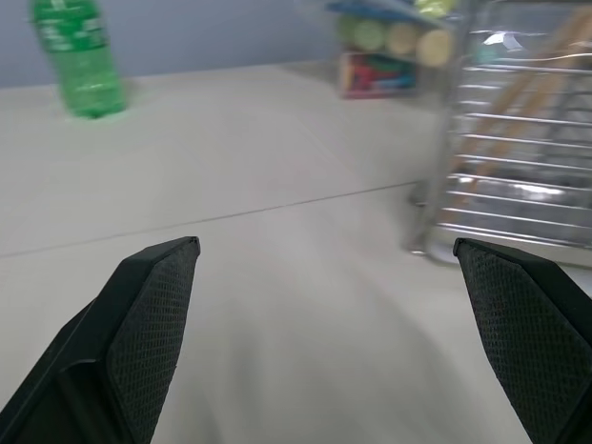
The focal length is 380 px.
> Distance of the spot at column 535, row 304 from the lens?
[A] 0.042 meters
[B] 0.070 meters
B
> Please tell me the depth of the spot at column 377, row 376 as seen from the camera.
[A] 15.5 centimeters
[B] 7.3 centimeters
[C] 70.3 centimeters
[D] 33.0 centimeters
A
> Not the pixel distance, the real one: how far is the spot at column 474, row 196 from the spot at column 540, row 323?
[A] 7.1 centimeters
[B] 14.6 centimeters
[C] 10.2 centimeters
B
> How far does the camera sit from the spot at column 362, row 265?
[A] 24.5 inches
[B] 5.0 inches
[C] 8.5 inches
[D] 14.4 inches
C
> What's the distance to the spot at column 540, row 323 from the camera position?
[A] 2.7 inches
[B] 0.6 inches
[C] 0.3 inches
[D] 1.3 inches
A
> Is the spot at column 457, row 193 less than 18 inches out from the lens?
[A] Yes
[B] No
A
